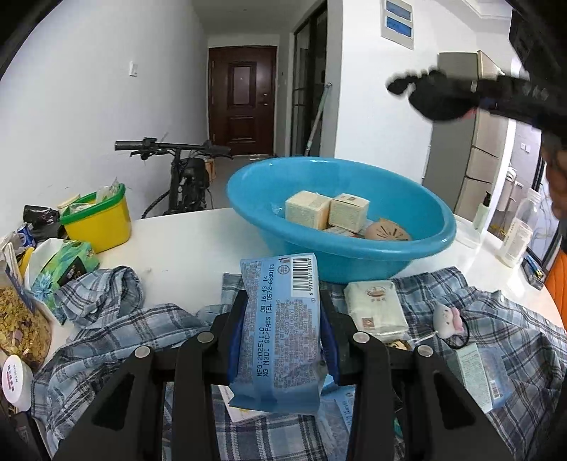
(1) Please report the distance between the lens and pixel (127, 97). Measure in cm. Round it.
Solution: 72 cm
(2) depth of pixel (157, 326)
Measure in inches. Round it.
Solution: 7 in
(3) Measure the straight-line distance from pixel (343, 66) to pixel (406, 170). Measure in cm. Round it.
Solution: 100 cm
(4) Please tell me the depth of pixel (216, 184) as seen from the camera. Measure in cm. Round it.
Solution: 272 cm
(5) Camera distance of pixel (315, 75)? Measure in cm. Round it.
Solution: 187 cm
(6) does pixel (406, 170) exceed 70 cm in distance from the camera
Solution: yes
